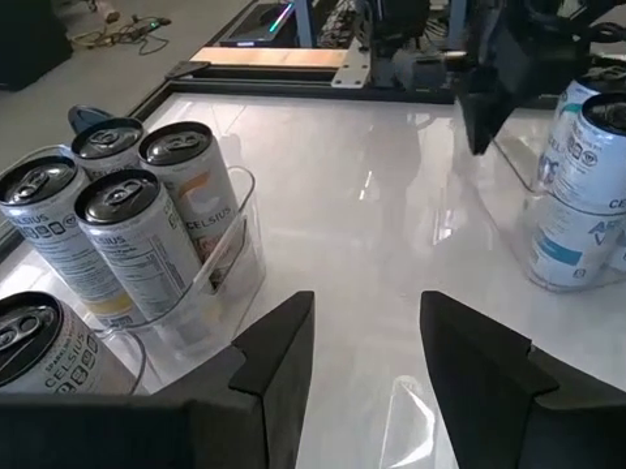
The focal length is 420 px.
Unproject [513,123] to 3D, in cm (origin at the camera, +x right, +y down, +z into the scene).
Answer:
(27.2, -15.2, 55.9)

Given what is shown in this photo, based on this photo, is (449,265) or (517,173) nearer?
(449,265)

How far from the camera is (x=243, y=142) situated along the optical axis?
1.990 feet

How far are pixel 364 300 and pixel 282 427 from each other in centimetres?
32.8

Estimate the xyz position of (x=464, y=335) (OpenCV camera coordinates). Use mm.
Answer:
(29, 19, 78)

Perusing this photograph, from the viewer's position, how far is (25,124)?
276.6cm

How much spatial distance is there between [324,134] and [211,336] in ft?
1.138

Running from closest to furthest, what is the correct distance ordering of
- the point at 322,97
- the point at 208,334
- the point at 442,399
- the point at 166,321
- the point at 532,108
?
the point at 442,399 → the point at 166,321 → the point at 208,334 → the point at 532,108 → the point at 322,97

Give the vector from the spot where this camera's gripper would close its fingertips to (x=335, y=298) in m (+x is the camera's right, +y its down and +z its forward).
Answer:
(0.006, 0.040, 0.286)

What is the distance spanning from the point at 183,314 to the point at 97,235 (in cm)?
8.0

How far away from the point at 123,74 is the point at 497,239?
333.1cm

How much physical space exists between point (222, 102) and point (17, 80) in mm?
3353

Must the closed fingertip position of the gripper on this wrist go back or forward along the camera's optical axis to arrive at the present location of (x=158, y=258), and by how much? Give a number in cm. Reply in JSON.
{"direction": "forward", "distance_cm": 17.7}

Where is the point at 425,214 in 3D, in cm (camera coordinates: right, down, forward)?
(12.4, -2.2, 45.8)

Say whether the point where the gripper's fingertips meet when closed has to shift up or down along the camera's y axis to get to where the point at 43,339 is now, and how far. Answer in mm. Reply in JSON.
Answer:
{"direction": "down", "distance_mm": 29}

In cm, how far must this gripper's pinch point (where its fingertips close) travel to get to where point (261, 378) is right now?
5.2

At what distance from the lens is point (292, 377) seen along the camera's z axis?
0.244 ft

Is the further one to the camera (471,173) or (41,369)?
(471,173)

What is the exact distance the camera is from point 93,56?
3.449 metres

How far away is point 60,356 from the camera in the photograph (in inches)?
8.02

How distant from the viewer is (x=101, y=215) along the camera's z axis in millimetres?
268

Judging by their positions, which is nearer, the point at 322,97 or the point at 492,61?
the point at 492,61

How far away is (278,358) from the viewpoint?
68mm

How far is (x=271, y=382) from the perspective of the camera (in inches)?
2.42

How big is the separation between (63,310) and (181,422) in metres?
0.213

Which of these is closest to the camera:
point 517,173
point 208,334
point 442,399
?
point 442,399

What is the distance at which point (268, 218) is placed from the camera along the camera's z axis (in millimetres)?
488
